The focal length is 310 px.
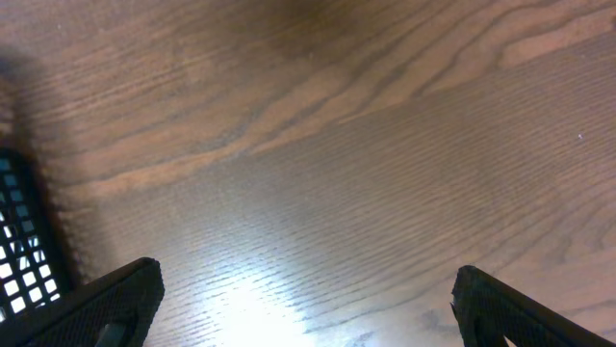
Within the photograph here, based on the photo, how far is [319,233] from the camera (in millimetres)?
266

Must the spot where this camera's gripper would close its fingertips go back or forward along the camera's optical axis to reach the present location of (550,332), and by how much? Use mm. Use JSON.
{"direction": "back", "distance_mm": 35}

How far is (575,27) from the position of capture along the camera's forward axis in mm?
261

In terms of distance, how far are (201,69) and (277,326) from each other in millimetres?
226

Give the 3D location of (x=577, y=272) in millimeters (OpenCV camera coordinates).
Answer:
(241, 88, 273)

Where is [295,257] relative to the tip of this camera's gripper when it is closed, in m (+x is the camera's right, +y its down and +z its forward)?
(-0.008, 0.038, 0.172)

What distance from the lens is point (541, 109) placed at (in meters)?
0.264

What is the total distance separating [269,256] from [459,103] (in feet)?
0.679

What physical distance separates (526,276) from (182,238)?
0.988 feet

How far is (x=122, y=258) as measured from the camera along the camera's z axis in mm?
263

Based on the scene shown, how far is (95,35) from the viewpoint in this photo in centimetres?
25.1

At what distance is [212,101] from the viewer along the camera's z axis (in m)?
0.257

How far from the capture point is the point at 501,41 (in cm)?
26.0

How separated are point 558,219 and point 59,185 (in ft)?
1.404

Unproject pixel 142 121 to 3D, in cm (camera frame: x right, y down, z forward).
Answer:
(-13.4, -4.1, 25.6)

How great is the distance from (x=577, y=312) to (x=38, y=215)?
18.32 inches

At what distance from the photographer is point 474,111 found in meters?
0.263

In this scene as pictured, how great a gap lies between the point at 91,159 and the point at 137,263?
0.214 meters

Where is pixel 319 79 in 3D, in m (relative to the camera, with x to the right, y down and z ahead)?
(0.011, -0.077, 0.258)

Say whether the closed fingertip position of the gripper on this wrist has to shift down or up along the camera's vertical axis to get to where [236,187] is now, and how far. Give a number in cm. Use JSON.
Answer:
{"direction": "up", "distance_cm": 2.2}

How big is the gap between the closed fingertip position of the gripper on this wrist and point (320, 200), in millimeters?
170

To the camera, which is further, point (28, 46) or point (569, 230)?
point (569, 230)

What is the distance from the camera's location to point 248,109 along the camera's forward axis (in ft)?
0.847
